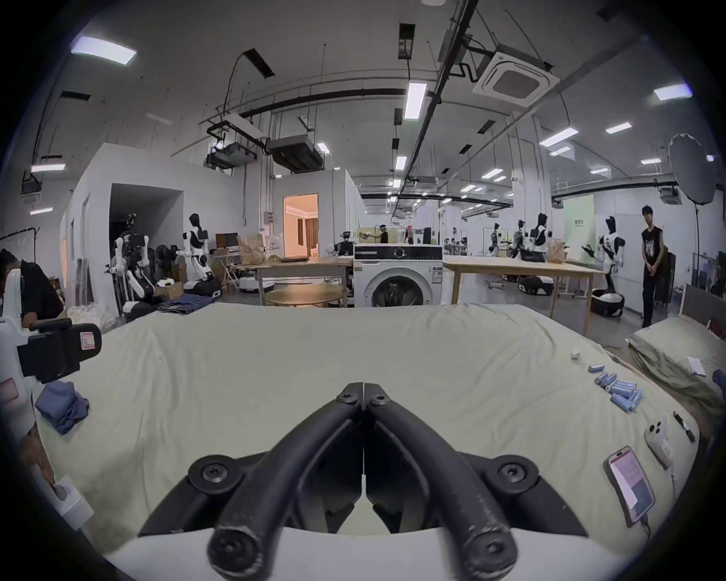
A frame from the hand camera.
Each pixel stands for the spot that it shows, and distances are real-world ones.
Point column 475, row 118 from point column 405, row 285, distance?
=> 7.33 m.
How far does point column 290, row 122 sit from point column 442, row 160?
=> 5.99 m.
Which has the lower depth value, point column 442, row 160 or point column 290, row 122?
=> Point column 290, row 122.
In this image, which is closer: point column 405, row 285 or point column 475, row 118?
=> Point column 405, row 285.
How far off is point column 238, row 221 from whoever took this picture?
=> 5.36 m.
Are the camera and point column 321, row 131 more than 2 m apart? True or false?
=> True.
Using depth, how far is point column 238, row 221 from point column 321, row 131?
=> 4.22 m.
